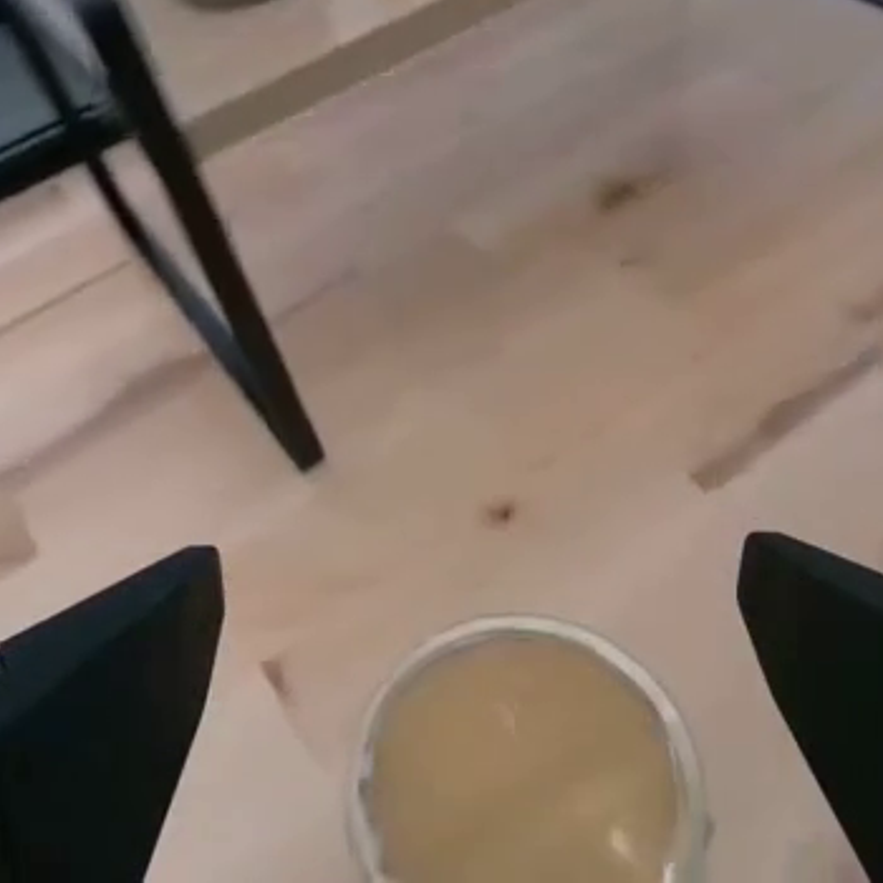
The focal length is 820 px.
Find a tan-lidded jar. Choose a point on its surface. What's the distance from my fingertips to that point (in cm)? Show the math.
Where the fingertips would meet: at (476, 579), depth: about 11.0 cm
Tan-lidded jar: at (526, 783), depth: about 13.8 cm
Forward = object depth - fingertip depth = 13.8 - 11.0 = 2.8 cm
Right of the fingertips: about 1.1 cm
Down from the fingertips: about 4.0 cm
Straight-line distance = sqrt(forward^2 + right^2 + down^2) = sqrt(2.8^2 + 1.1^2 + 4.0^2) = 5.0 cm
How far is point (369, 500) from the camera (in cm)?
30.2
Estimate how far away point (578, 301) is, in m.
0.342
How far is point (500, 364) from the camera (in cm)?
32.8
